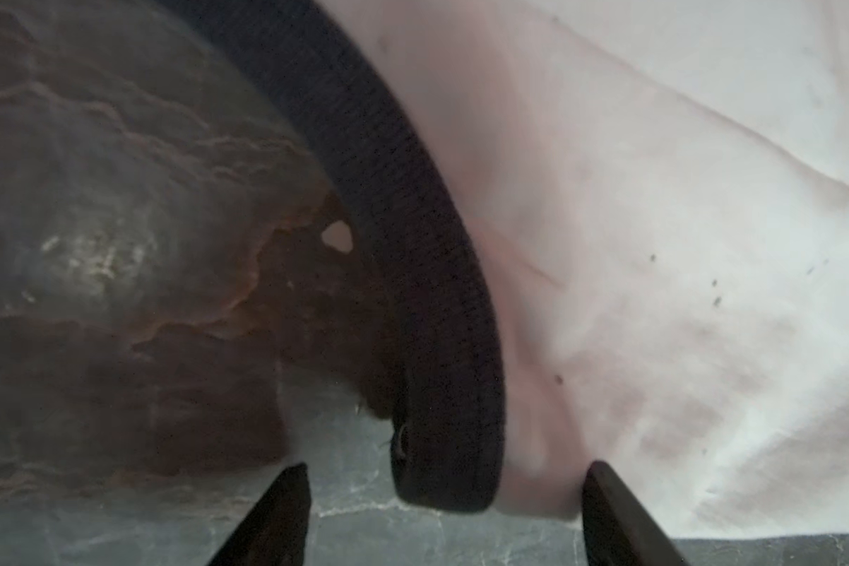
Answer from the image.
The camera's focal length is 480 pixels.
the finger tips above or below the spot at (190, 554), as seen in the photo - Above.
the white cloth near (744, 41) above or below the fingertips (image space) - Above.
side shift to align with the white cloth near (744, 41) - 0.063 metres right.
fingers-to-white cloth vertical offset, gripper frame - 0.074 metres up.
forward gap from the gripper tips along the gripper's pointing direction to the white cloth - 0.041 metres.
